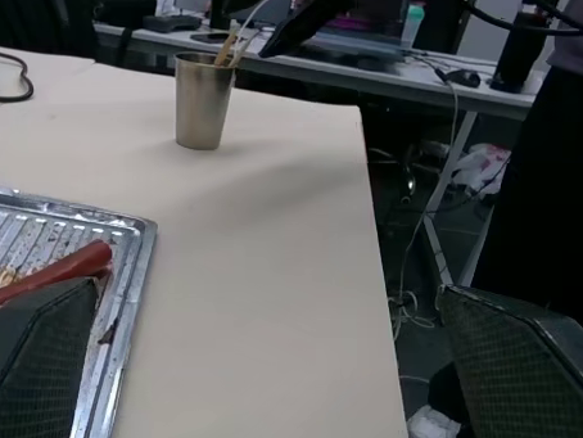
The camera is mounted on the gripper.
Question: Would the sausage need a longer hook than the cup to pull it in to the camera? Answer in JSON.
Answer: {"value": "no"}

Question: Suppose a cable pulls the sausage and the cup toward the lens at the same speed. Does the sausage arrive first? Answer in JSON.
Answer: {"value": "yes"}

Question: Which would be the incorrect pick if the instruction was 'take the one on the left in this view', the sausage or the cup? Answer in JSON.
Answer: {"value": "the cup"}

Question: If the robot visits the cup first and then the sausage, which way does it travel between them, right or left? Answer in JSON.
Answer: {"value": "left"}

